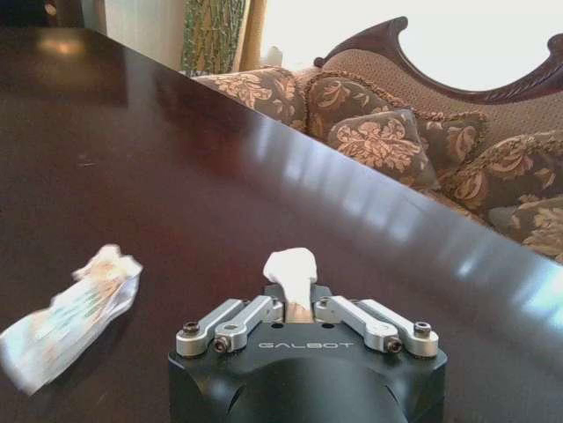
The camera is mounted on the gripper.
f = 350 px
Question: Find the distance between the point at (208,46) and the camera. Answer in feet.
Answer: approximately 8.0 ft

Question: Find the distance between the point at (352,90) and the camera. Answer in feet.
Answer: approximately 4.4 ft

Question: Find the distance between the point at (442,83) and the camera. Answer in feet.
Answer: approximately 4.6 ft

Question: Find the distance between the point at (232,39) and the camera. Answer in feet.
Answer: approximately 7.6 ft

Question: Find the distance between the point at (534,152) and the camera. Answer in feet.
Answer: approximately 3.5 ft

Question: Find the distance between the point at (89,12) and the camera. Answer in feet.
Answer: approximately 7.0 ft

